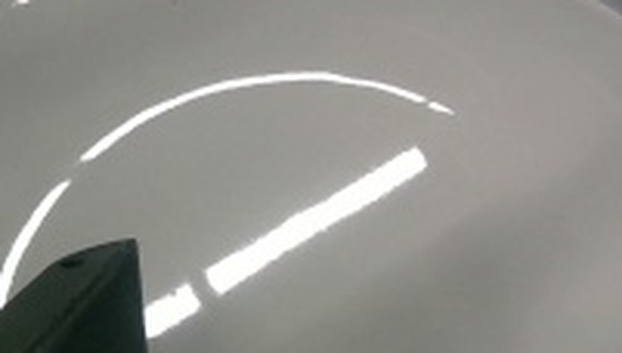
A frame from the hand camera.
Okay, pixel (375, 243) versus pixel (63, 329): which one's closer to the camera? Pixel (63, 329), by the look of it.
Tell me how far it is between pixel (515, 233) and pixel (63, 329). It's about 10.6 centimeters.
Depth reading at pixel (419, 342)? It's about 13.5 centimeters away.
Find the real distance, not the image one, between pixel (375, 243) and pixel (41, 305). I get 8.2 centimeters.
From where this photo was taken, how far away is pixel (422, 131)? Pixel (422, 131) sits about 15.6 centimeters away.
